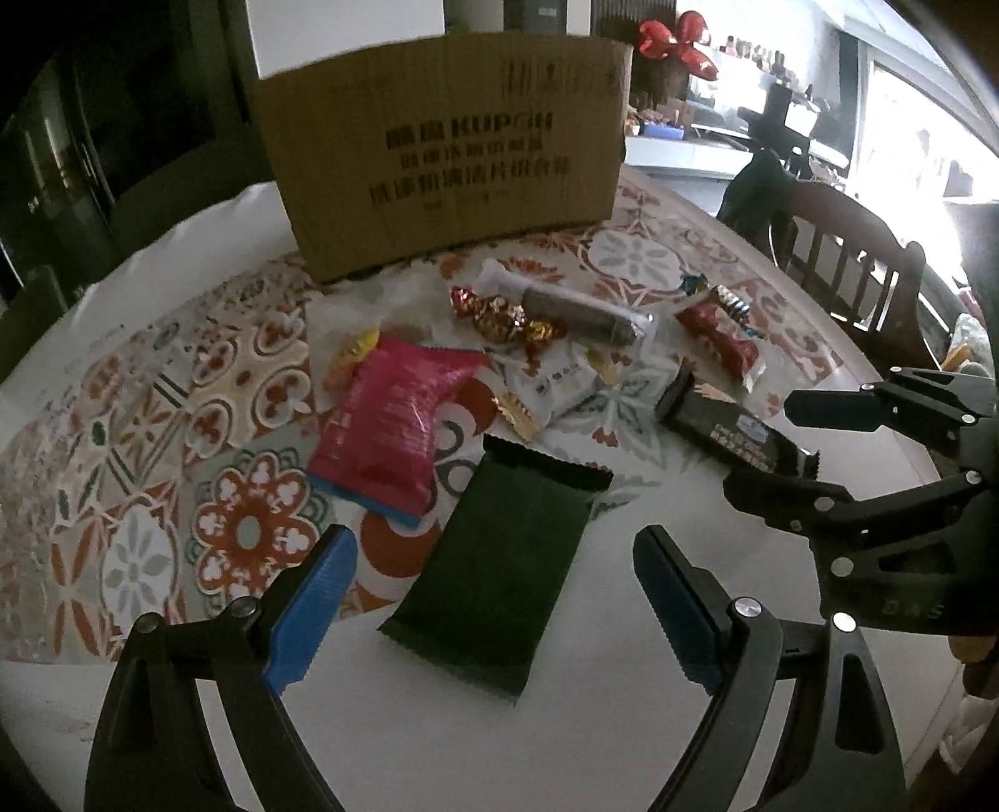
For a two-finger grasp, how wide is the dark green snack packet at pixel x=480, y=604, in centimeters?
Approximately 4.6 centimeters.

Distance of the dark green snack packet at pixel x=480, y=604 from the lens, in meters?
It's 0.120 meters away.

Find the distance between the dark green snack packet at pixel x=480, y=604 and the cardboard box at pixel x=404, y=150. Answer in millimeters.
Around 228 millimeters.

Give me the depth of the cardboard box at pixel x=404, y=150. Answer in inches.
The depth is 6.9 inches.

